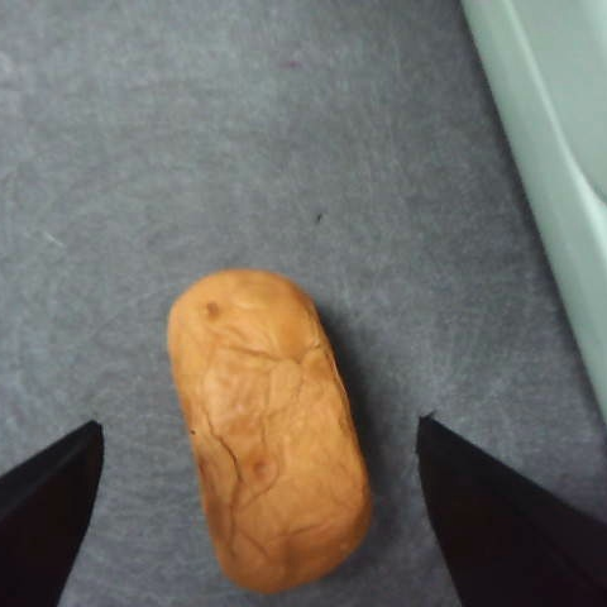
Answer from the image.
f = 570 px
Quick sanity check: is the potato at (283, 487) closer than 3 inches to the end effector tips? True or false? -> True
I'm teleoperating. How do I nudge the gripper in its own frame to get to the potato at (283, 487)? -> 0.2 inches right; 1.1 inches down; 0.7 inches forward
